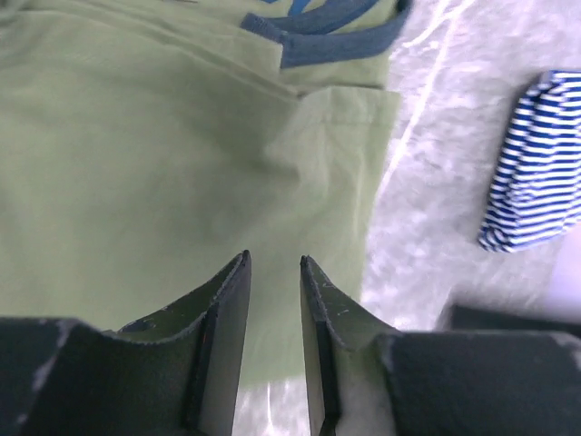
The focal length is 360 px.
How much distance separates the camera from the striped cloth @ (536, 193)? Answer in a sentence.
I'd estimate 14.7 inches.

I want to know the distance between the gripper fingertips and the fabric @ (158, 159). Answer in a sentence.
The fingertips are 3.5 inches from the fabric @ (158, 159).

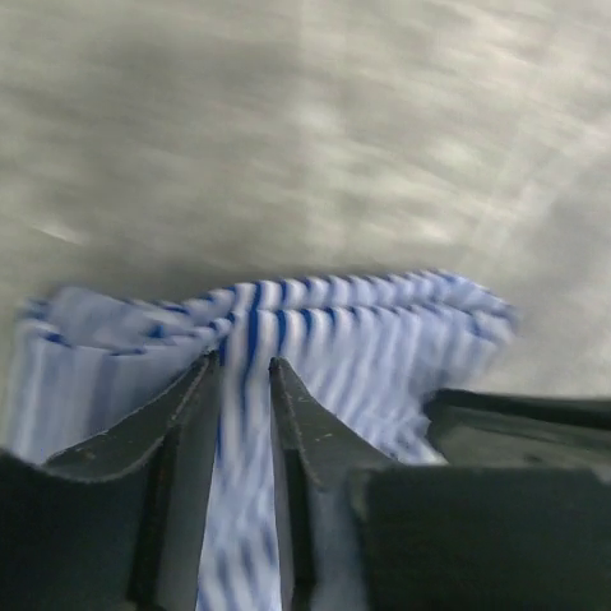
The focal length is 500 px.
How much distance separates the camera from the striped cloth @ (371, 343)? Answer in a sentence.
I'd estimate 7.6 inches.

